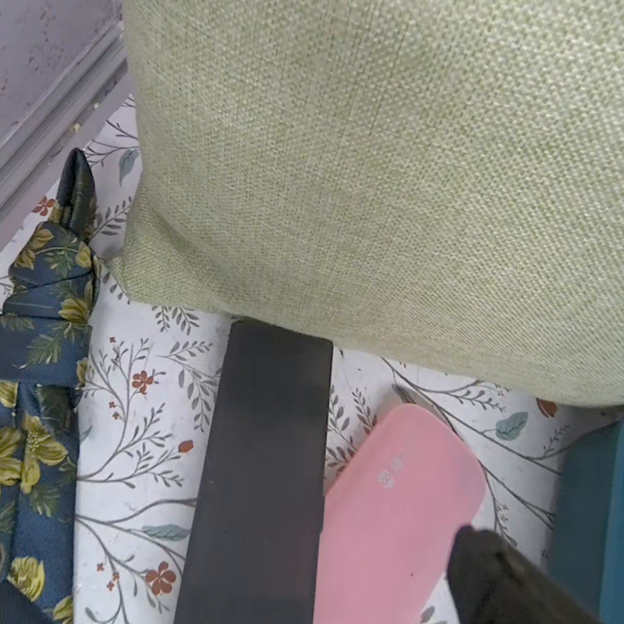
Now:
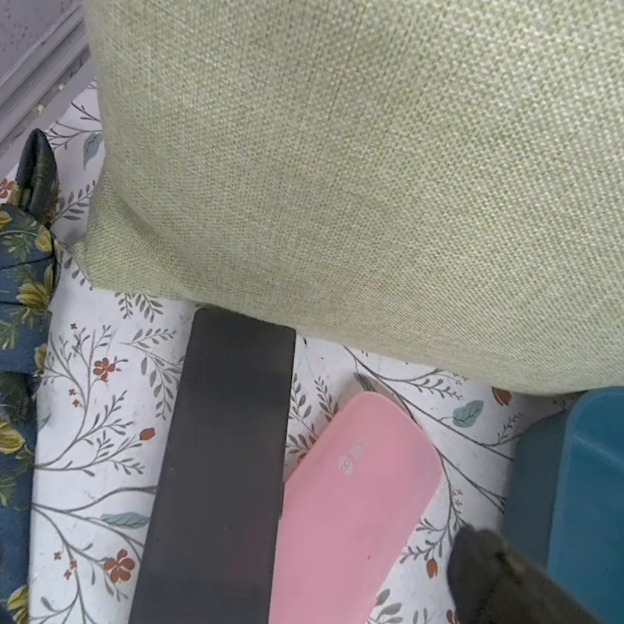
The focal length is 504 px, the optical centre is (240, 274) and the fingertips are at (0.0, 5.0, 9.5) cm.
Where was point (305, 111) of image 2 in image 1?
[346, 127]
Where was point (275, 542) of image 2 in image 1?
[317, 557]
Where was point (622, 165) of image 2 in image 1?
out of view
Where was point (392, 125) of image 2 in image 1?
[434, 139]
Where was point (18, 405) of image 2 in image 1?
[61, 418]
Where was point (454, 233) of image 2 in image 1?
[499, 244]
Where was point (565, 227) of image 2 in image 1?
[616, 237]
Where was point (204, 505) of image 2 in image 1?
[242, 517]
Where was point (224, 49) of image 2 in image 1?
[265, 69]
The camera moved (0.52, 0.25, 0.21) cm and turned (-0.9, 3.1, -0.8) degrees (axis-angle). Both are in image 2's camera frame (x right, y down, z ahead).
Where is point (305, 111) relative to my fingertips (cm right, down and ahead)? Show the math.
Same point in image 1: (346, 127)
Lens distortion: small
Corrected for the turn = (346, 127) rotated by (0.9, -3.1, 0.8) degrees = (320, 121)
Shift in x = 320 - 305 = 15 px
Pixels from centre = 320 - 240 = 80 px
Depth = (focal length * move right - pixels from centre * move ahead) / shift = (504 * 0.52 - 80 * 0.21) / 15 = (262.08 - 16.8) / 15 = 245.28 / 15 = 16.4 cm
Right of the camera: about 2.1 cm
Down from the camera: about -5.0 cm
Offset = (right, down, depth) - fingertips = (2.1, -5.0, 16.4) - (0.0, 5.0, 9.5) = (2.1, -10.0, 6.9) cm
Is that point where the fingertips would close? no
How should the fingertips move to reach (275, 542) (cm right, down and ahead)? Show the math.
Same point in image 1: (317, 557)
Lens distortion: small
Corrected for the turn = (317, 557) rotated by (0.9, -3.1, 0.8) degrees = (285, 546)
Shift in x = 285 - 275 = 10 px
Pixels from centre = 285 - 240 = 45 px
Depth = (focal length * move right - pixels from centre * move ahead) / shift = (504 * 0.52 - 45 * 0.21) / 10 = (262.08 - 9.45) / 10 = 252.63 / 10 = 25.3 cm
Right of the camera: about 1.8 cm
Down from the camera: about 12.6 cm
Offset = (right, down, depth) - fingertips = (1.8, 12.6, 25.3) - (0.0, 5.0, 9.5) = (1.8, 7.6, 15.8) cm
Is that point where the fingertips would close? no
